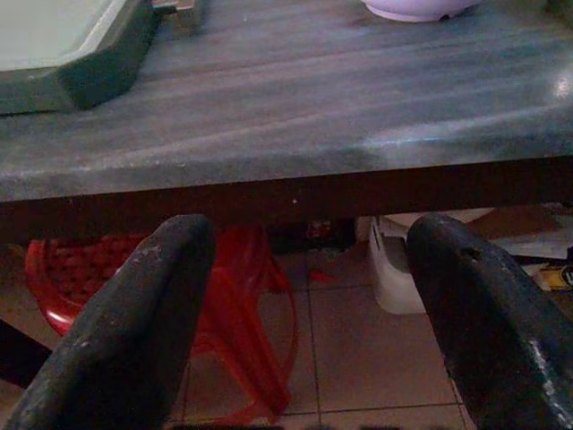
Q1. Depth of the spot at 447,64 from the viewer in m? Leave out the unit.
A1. 0.207

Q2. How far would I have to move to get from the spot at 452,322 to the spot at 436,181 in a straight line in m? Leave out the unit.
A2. 0.124

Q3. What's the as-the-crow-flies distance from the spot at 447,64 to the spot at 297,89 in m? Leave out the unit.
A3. 0.087

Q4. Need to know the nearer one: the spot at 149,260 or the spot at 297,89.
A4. spot at 149,260

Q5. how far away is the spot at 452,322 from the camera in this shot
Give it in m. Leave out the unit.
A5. 0.080

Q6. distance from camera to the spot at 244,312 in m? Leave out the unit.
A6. 0.477

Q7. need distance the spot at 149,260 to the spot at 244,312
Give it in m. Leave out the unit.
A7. 0.422

